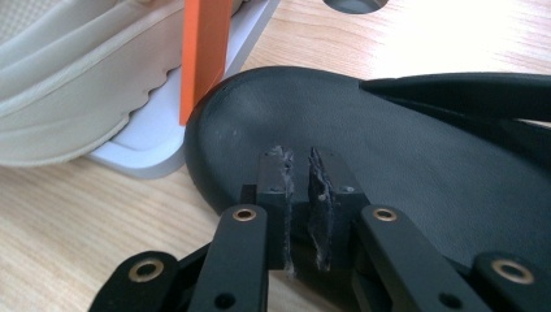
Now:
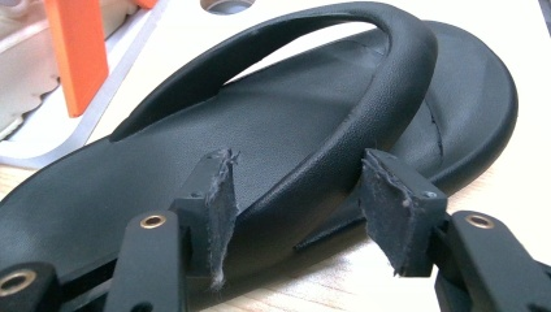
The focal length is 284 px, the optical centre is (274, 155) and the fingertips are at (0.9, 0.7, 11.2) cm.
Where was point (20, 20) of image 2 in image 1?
[146, 4]
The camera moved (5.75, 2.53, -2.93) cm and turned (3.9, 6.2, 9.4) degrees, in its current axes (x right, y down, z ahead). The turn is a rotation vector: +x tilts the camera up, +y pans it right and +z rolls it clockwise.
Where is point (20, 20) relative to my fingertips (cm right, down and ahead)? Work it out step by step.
In image 1: (146, 4)
Lens distortion: small
Corrected for the turn = (146, 4) rotated by (-3.9, -6.2, -9.4) degrees = (89, 45)
Disparity in x = 89 − 20 = 69 px
Pixels from centre = 89 − 274 = -185 px
Depth = (focal length × move right − pixels from centre × move ahead) / disparity = (284 × 5.75 − (-185) × (-2.93)) / 69 = (1633 − 542.05) / 69 = 1090.95 / 69 = 15.8 cm
Right of the camera ≈ -14.3 cm
Down from the camera ≈ -7.6 cm
Offset = (right, down, depth) − fingertips = (-14.3, -7.6, 15.8) − (0.9, 0.7, 11.2) = (-15.2, -8.3, 4.6) cm
Between the fingers? no
